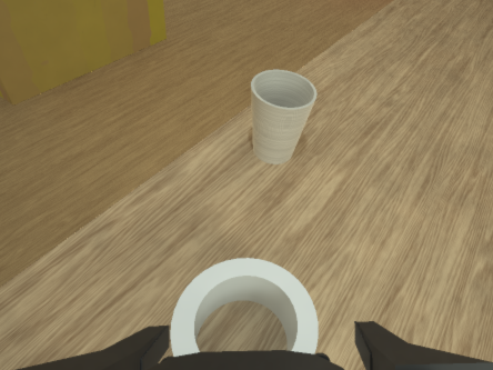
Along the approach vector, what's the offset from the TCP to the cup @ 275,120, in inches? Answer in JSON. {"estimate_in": 9.9}
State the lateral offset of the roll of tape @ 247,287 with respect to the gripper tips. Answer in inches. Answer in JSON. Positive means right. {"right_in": -1.0}
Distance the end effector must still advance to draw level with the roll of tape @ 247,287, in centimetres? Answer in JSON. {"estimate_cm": 17.2}
